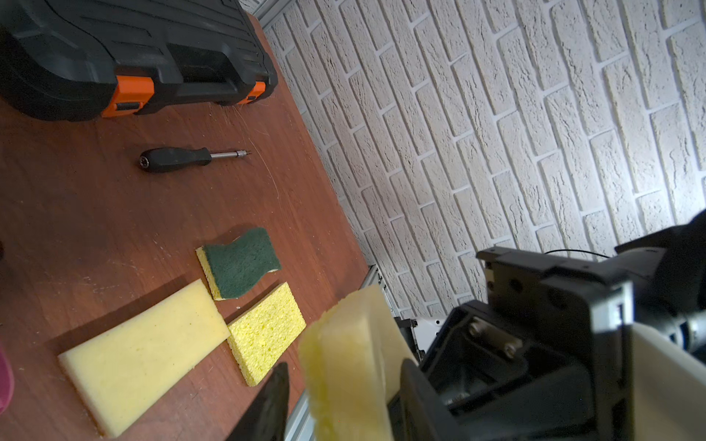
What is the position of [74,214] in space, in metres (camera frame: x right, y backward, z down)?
(-0.242, -0.220, -0.011)

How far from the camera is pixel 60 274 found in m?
0.200

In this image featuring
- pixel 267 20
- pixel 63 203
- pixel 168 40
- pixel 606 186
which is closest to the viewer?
pixel 63 203

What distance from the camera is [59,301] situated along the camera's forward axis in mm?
195

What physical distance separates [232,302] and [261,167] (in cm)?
24.1

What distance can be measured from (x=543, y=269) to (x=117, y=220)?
13.54 inches

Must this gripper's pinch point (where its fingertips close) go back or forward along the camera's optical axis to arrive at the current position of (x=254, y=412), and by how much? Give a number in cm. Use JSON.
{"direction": "back", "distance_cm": 2.7}

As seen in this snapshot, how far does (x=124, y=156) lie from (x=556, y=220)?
2.601 feet

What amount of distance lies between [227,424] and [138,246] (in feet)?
0.659

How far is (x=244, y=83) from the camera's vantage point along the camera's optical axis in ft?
1.261

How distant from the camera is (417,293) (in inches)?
29.65

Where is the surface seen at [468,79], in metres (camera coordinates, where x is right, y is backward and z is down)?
(0.274, -0.562, -0.315)

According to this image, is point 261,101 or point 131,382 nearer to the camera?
point 131,382

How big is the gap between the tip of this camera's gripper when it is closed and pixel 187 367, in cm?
22.1

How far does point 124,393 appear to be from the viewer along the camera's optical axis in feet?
0.635

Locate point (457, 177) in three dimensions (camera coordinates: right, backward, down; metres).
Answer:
(0.278, -0.625, -0.118)

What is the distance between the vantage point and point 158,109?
29.7 centimetres

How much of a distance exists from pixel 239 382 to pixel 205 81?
1.224 feet

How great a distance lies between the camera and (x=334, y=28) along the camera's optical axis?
2.064ft

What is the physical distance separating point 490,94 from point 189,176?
2.023ft

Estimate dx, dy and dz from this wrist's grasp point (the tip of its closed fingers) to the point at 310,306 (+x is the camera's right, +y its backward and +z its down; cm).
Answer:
(-6.7, -35.6, 8.4)

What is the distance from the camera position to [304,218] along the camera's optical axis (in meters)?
0.527

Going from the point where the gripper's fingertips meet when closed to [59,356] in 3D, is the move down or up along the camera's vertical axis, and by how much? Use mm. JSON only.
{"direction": "down", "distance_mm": 37}

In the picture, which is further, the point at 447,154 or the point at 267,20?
the point at 267,20

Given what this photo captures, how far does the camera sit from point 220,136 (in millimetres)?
397

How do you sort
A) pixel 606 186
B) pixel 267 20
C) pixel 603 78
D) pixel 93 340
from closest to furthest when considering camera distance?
1. pixel 93 340
2. pixel 603 78
3. pixel 606 186
4. pixel 267 20
